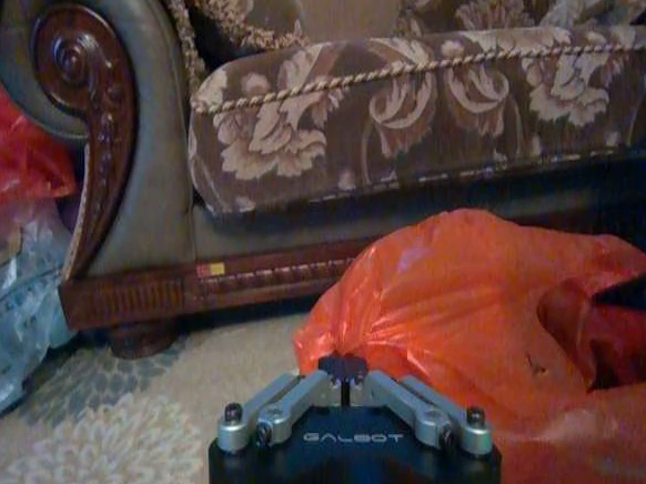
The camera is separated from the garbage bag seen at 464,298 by 239 mm.
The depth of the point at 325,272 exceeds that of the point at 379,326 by 589 mm.
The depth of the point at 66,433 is 647 mm.
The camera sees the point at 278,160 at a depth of 659 mm.
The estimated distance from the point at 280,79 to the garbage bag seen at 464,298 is 515 mm.
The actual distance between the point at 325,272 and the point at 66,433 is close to 540 mm.
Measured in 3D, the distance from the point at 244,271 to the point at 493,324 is 613 mm.
